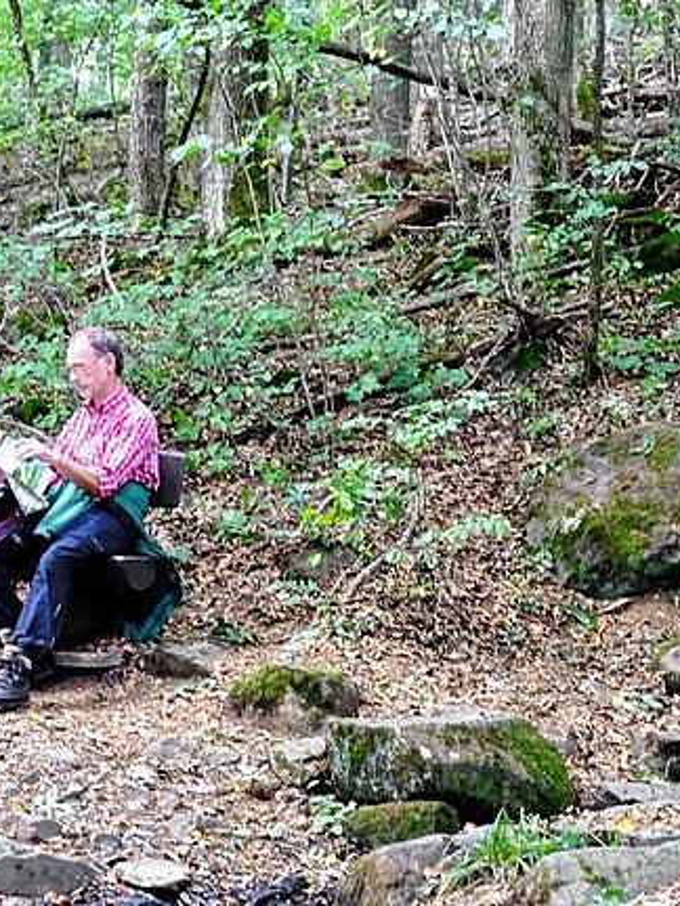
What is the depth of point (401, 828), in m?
5.066
